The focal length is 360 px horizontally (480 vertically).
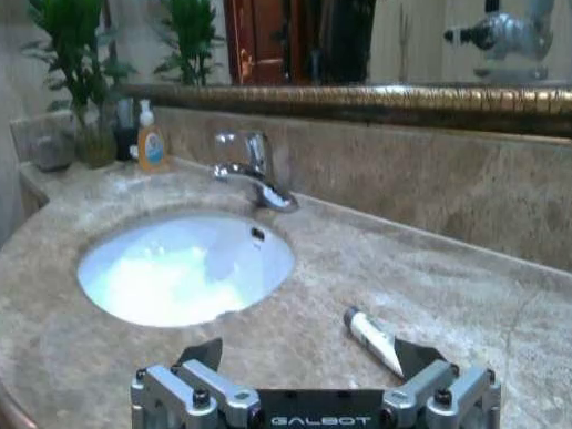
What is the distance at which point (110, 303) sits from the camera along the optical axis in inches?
22.43

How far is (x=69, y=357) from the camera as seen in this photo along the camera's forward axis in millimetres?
417

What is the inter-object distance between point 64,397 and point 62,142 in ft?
3.468

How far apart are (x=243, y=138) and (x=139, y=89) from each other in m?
0.667

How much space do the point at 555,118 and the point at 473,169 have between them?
0.362ft

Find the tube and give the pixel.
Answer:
(373,339)

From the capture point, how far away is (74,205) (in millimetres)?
894

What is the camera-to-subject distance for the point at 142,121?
1108 millimetres

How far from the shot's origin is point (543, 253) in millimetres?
477

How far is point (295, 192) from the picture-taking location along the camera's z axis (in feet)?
2.679

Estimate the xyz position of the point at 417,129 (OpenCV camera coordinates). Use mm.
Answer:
(212, -103, 581)

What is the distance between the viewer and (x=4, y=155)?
1325mm

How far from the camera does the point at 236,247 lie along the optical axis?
0.696 metres

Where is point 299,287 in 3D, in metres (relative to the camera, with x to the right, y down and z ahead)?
(0.019, 0.076, 0.498)

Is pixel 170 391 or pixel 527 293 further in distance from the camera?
pixel 527 293

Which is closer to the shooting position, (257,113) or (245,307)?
(245,307)

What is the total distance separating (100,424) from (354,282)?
32.4cm

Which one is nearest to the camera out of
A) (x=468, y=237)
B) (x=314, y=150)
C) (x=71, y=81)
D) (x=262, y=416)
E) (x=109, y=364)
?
(x=262, y=416)
